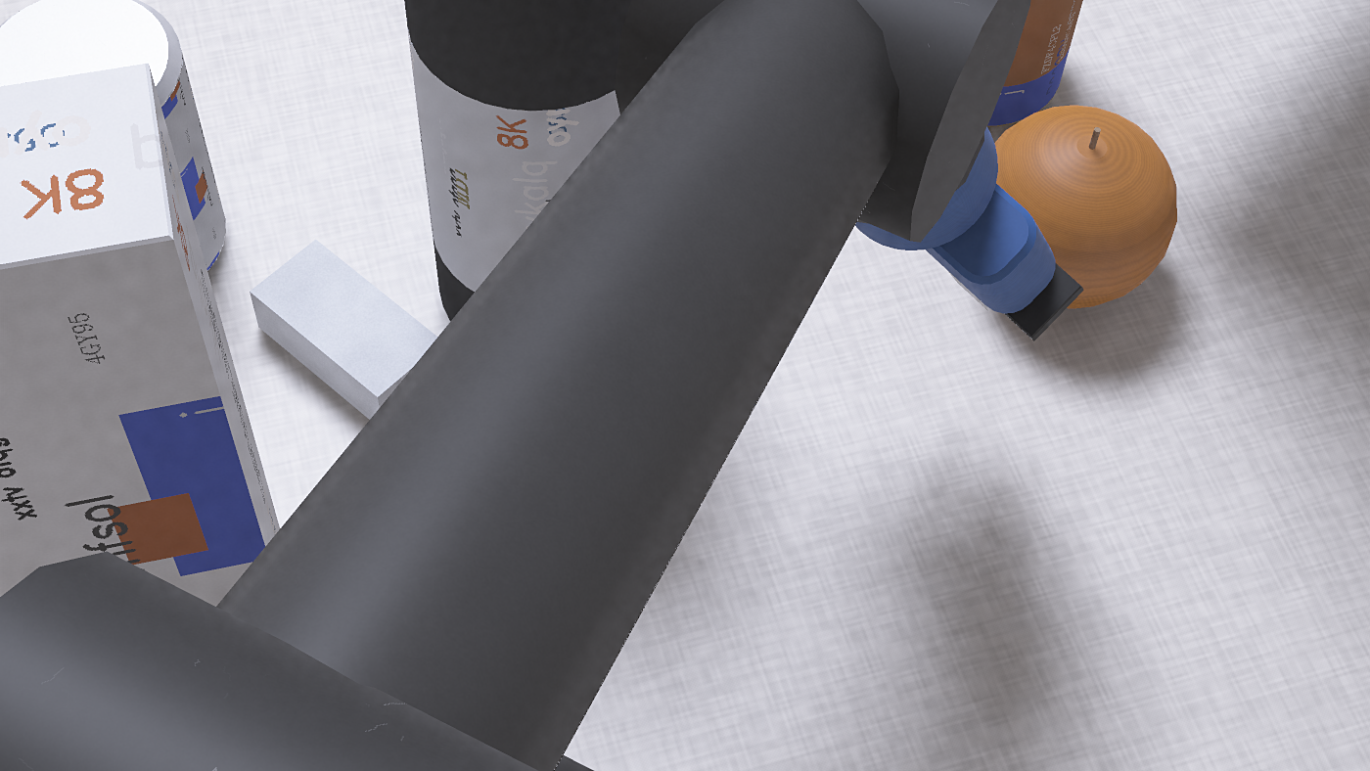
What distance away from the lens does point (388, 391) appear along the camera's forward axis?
2.503 feet

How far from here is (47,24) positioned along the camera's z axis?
2.429 ft

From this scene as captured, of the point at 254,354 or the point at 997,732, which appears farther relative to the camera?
the point at 254,354

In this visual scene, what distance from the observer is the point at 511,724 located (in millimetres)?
298

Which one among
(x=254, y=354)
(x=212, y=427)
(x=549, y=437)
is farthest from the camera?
(x=254, y=354)

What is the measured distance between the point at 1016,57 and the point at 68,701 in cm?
63.6

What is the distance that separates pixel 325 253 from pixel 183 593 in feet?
1.69

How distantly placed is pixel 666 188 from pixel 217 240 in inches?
17.74

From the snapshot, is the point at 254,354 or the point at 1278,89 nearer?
the point at 254,354

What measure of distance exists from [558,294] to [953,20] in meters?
0.16

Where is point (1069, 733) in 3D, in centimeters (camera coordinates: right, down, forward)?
(13.7, 12.4, 72.0)

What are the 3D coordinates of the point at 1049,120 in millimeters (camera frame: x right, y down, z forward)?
(141, -103, 784)

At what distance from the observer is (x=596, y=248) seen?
379mm

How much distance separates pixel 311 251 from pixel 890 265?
23.4 centimetres

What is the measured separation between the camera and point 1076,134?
775 mm

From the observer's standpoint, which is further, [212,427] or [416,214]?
[416,214]

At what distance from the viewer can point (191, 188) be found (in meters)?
0.77

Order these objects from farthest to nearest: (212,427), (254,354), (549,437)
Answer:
(254,354) > (212,427) > (549,437)

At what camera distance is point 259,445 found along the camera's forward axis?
774 millimetres

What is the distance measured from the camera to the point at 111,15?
0.74m

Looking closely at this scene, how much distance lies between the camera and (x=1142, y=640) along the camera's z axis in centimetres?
74.1

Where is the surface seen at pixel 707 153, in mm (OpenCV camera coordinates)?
(5, -48, 414)

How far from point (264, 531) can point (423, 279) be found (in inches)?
10.14
